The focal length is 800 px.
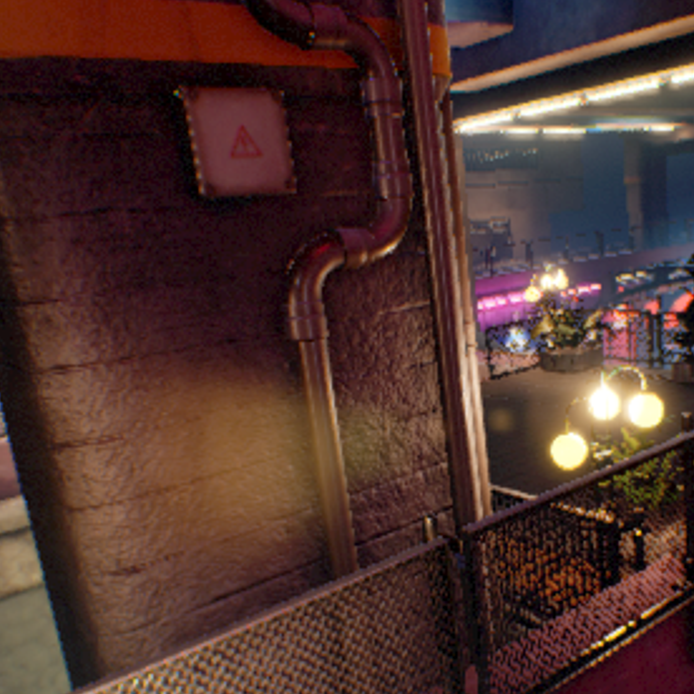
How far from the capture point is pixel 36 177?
4.58 metres

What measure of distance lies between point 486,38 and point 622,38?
4082mm

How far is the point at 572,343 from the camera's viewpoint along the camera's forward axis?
1774 cm

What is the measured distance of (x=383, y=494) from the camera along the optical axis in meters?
5.79

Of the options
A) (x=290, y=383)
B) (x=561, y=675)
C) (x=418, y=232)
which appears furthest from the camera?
(x=418, y=232)

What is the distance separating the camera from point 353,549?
17.3 feet

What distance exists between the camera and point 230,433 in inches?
203

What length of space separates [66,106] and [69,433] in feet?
5.68

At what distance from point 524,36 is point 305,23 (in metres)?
15.3

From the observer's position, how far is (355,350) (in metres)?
5.61

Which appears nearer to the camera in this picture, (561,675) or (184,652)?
(184,652)

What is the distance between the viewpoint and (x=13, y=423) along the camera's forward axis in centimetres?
550

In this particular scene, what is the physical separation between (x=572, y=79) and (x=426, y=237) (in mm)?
15810

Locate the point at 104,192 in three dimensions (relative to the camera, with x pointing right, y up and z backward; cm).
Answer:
(-125, 80, -471)

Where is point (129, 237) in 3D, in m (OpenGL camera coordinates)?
(-1.15, 0.58, -4.79)

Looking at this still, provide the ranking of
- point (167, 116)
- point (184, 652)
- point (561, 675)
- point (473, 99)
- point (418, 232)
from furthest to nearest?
point (473, 99)
point (418, 232)
point (167, 116)
point (561, 675)
point (184, 652)

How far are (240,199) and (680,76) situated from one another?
52.4 ft

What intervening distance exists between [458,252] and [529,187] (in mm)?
60016

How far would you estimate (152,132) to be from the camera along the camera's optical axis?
15.9 feet

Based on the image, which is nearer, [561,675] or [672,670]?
[561,675]

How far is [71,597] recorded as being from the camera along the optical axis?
207 inches

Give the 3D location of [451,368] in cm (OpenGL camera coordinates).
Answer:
(77, -17, -565)
